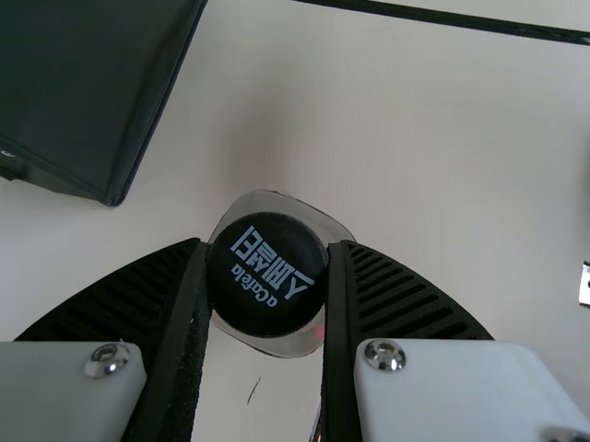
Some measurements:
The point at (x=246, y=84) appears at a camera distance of 37.8 centimetres.
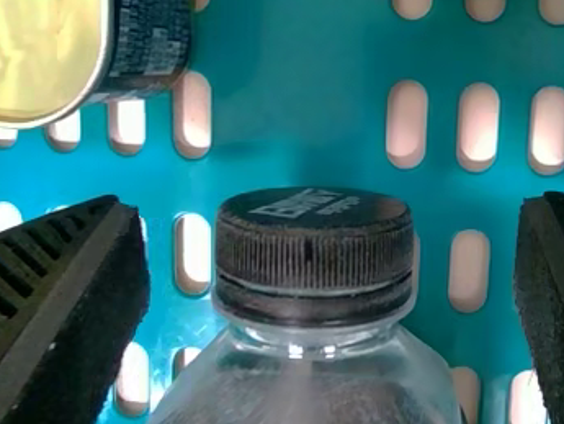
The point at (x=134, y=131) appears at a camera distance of 17.6 centimetres.
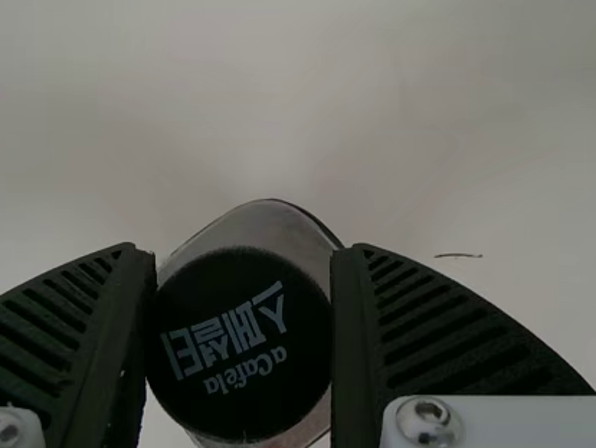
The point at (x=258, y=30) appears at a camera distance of 29.2 centimetres.
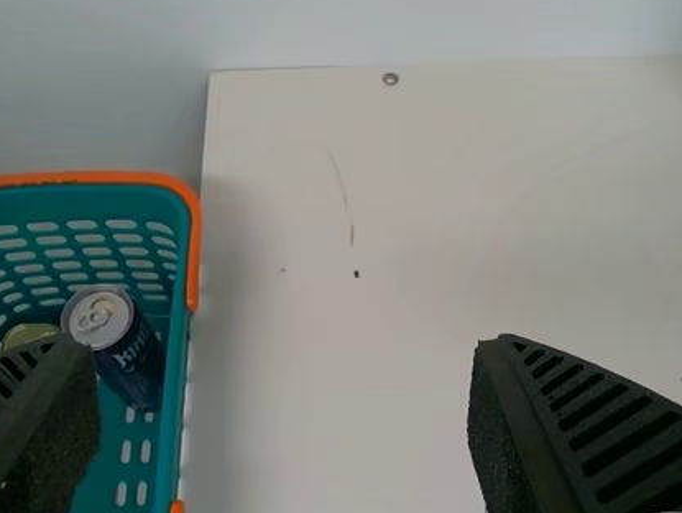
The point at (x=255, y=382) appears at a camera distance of 46.0 centimetres.
